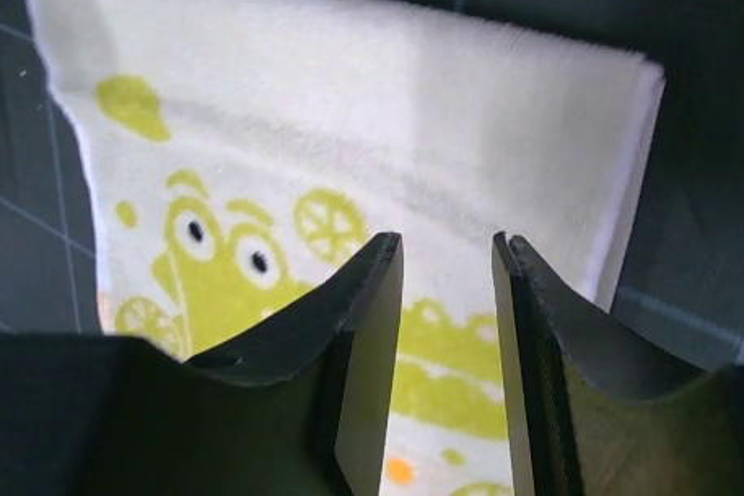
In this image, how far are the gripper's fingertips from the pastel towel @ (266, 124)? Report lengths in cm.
11.3 centimeters
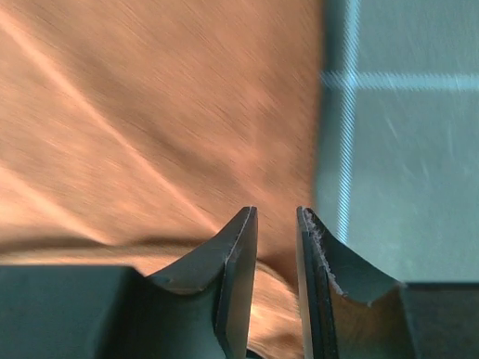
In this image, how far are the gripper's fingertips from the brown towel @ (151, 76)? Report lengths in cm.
8.4 centimeters
